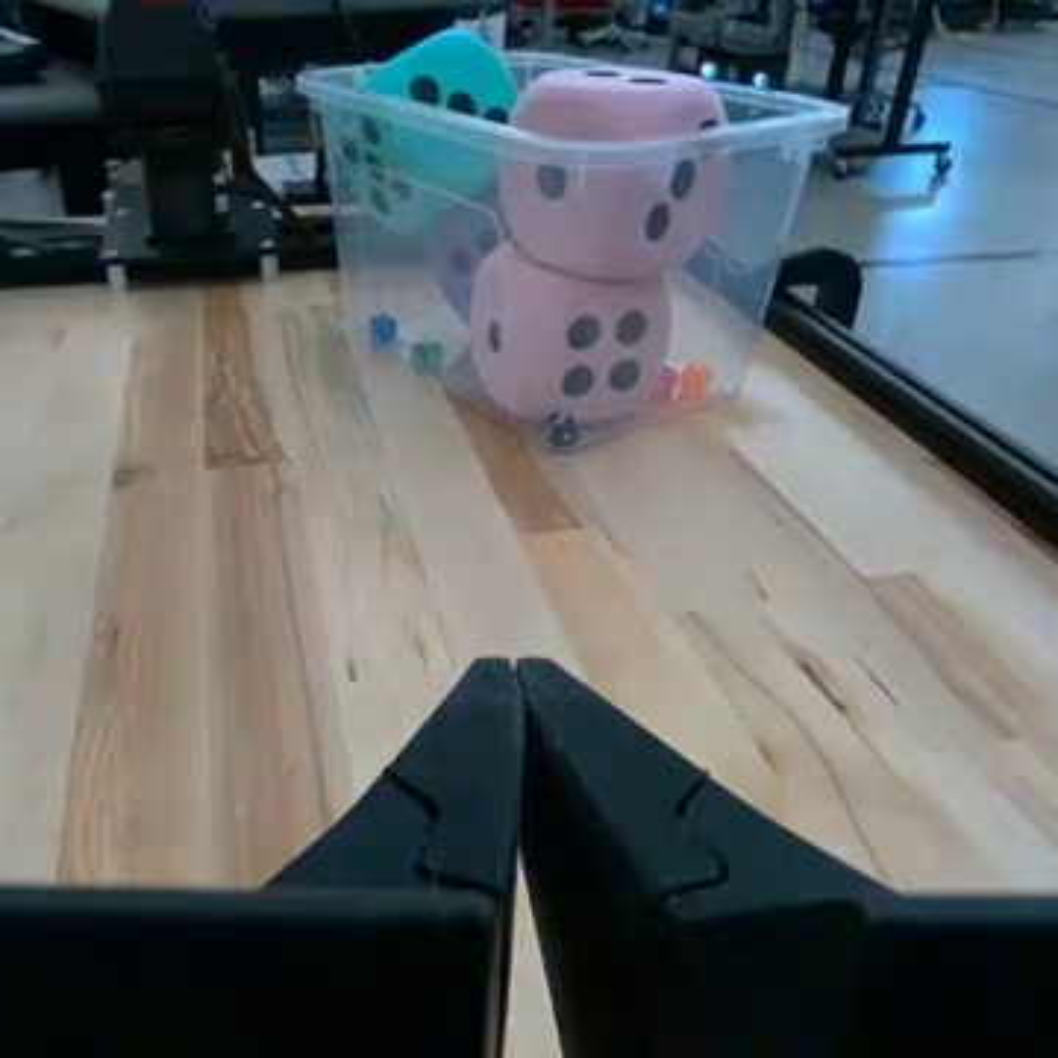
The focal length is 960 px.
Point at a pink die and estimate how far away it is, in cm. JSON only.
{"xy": [571, 336], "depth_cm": 45.9}
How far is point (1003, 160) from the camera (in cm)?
448.0
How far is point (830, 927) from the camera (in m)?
0.039
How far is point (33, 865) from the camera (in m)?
0.271
